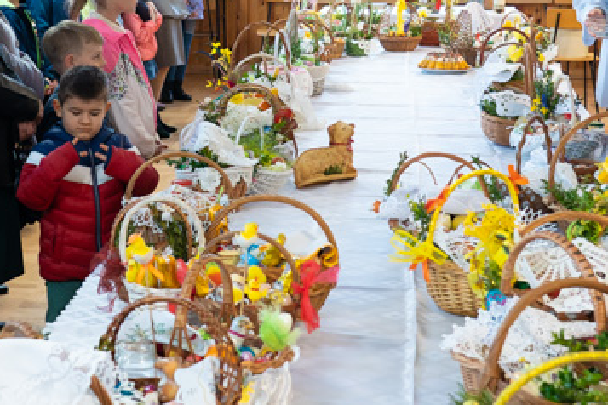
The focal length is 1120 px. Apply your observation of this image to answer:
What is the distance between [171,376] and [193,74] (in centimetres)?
855

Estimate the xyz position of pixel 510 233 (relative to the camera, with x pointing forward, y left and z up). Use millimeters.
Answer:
(2315, -403, -59)

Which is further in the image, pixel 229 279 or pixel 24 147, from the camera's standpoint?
pixel 24 147

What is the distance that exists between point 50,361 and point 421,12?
200 inches

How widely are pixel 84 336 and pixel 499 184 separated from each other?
3.61 ft

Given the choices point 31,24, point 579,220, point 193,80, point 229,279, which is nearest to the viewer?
point 229,279

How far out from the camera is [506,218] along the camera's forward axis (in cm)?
235

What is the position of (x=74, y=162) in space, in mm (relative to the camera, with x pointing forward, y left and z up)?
(2750, 570, 97)

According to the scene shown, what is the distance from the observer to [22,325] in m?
1.70

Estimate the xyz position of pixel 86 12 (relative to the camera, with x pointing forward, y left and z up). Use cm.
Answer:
(376, 74, 65)

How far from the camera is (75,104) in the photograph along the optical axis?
271cm

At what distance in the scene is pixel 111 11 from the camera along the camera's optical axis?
11.7ft

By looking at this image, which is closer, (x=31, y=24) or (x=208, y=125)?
(x=208, y=125)

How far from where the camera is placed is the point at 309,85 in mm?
4264

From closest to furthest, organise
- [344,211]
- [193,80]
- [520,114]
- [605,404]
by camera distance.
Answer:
[605,404] < [344,211] < [520,114] < [193,80]

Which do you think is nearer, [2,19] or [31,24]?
[2,19]

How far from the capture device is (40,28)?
485 centimetres

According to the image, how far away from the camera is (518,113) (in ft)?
12.3

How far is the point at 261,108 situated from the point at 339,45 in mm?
2246

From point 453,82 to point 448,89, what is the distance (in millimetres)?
192

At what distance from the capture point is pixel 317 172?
336 cm

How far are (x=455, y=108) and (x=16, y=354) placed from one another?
3.17 meters

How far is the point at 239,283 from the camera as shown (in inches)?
87.8
